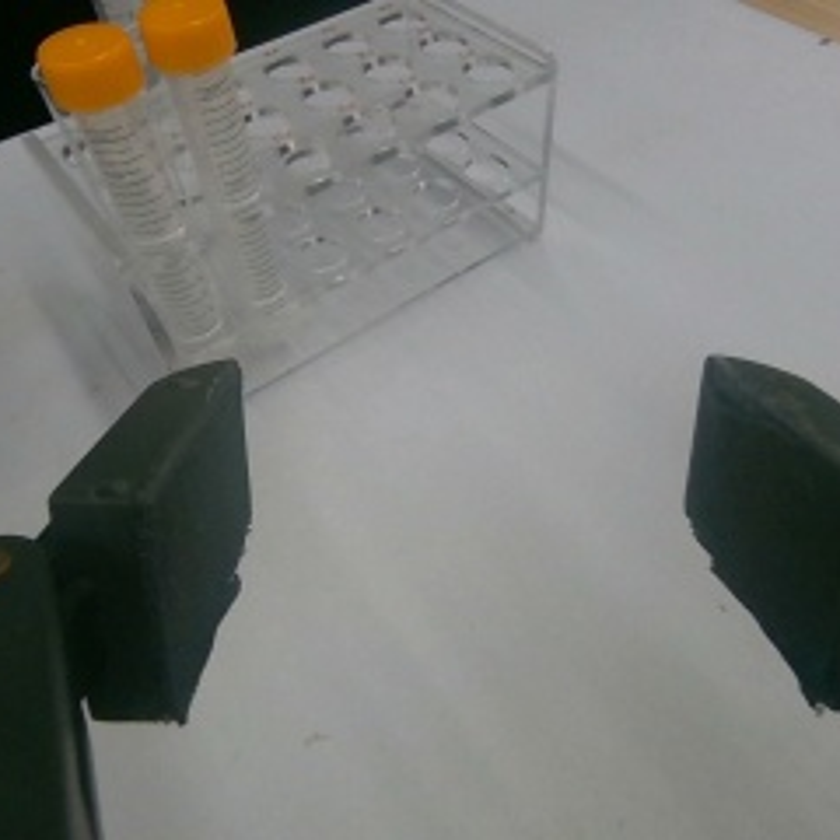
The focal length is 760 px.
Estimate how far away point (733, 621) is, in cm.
20.2
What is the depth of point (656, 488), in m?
0.228
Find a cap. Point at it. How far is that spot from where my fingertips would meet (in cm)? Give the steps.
Where the fingertips would meet: at (475, 464), depth ≈ 11.2 cm
Cap: at (85, 57), depth ≈ 16.3 cm
Forward = object depth - fingertip depth = 16.3 - 11.2 = 5.1 cm
Right of the fingertips ≈ -8.0 cm
Down from the fingertips ≈ -8.5 cm
Total distance = √(forward² + right² + down²) = √(5.1² + (-8.0)² + (-8.5)²) = 12.7 cm
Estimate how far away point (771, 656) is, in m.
0.195
